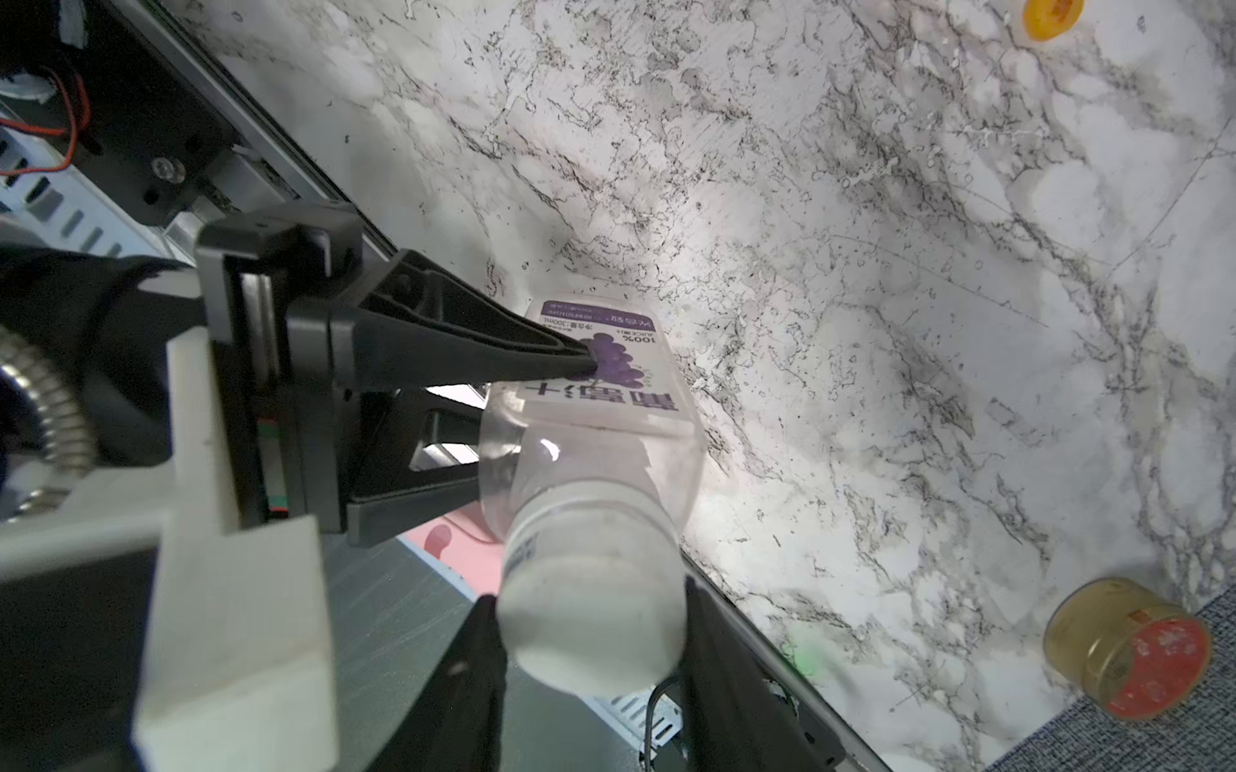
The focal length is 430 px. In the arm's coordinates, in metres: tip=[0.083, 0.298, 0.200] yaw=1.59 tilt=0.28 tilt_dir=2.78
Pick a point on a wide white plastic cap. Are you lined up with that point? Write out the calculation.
Wide white plastic cap: at (594, 596)
Where the gripper would land: (604, 621)
Gap right in the picture ≈ -0.004 m
Gap up in the picture ≈ 0.015 m
Picture right, in the arm's axes = (cos(yaw), sin(yaw)) = (cos(1.59), sin(1.59)) = (-0.019, 1.000)
Picture up, in the arm's axes = (-sin(yaw), cos(yaw)) = (-1.000, -0.019)
Move = gap right × picture right + gap up × picture up = -0.004 × (-0.019, 1.000) + 0.015 × (-1.000, -0.019) = (-0.015, -0.004) m
Goal = tip + move = (0.083, 0.298) + (-0.015, -0.004) = (0.068, 0.294) m
Length of the move = √((-0.015)² + (-0.004)²) = 0.016 m
Lined up (within 0.02 m)? 0.016 < 0.02, so yes
